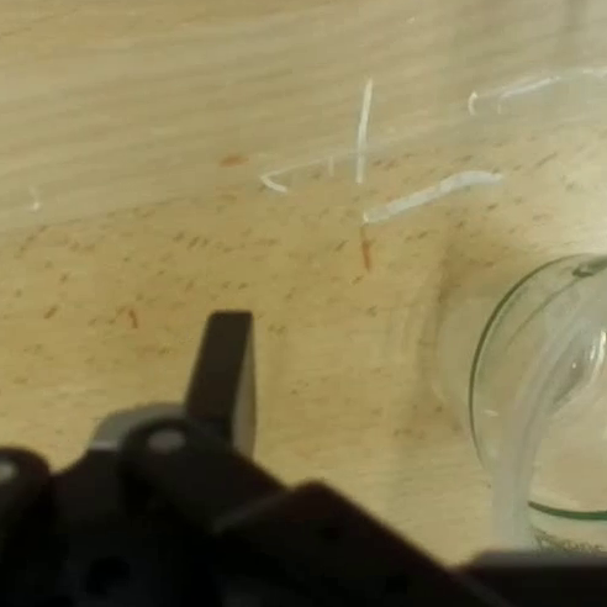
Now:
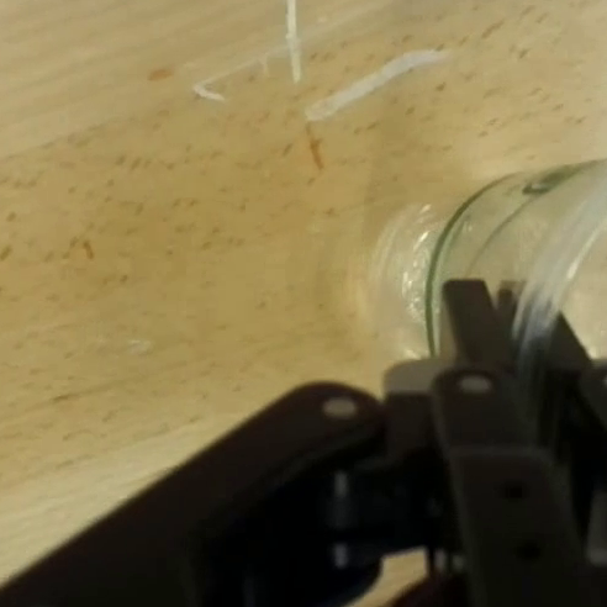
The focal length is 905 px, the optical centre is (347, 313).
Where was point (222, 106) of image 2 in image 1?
[285, 198]
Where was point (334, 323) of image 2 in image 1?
[362, 419]
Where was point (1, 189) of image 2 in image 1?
[59, 249]
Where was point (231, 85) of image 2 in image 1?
[296, 179]
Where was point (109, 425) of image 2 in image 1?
hidden
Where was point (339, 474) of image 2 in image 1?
on the gripper
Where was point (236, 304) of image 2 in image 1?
[270, 388]
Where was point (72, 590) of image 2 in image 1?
on the gripper
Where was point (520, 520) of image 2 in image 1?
on the gripper
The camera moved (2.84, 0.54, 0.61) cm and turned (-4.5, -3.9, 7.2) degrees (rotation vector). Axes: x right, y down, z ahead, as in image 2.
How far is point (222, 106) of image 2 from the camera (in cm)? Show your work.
Match in image 1: (285, 198)
Lens distortion: small
Corrected for the turn = (285, 198) rotated by (4.5, 3.9, -7.2) degrees = (328, 130)
Parallax in x = 328 - 222 = 106 px
Pixels from centre = 328 - 347 = -19 px
Depth = (focal length × move right - pixels from centre × move ahead) / parallax = (905 × 2.84 - (-19) × 0.61) / 106 = (2570.2 - (-11.59)) / 106 = 2581.79 / 106 = 24.4 cm
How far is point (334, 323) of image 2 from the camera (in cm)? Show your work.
Match in image 1: (362, 419)
Lens distortion: small
Corrected for the turn = (362, 419) rotated by (4.5, 3.9, -7.2) degrees = (432, 341)
Parallax in x = 432 - 334 = 98 px
Pixels from centre = 432 - 347 = 85 px
Depth = (focal length × move right - pixels from centre × move ahead) / parallax = (905 × 2.84 - 85 × 0.61) / 98 = (2570.2 - 51.85) / 98 = 2518.35 / 98 = 25.7 cm
